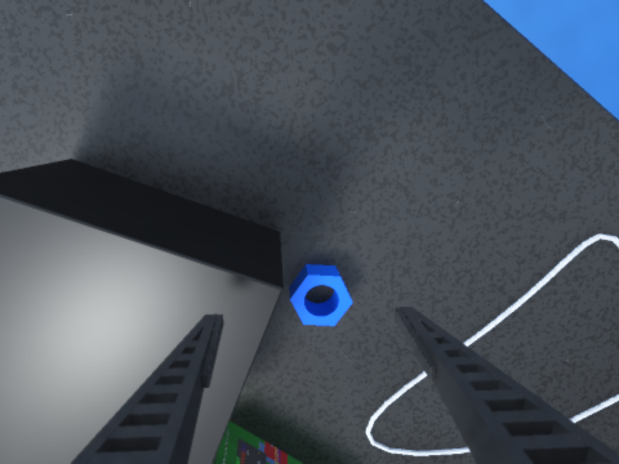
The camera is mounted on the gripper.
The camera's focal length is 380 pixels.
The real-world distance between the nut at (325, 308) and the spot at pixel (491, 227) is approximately 112 mm.
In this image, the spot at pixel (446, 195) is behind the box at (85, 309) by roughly 86 mm.
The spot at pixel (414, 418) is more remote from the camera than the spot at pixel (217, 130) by 68 mm.
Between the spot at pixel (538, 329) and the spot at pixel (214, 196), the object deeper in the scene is the spot at pixel (538, 329).
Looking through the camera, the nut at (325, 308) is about 236 mm away.
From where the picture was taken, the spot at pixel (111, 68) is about 194 mm away.
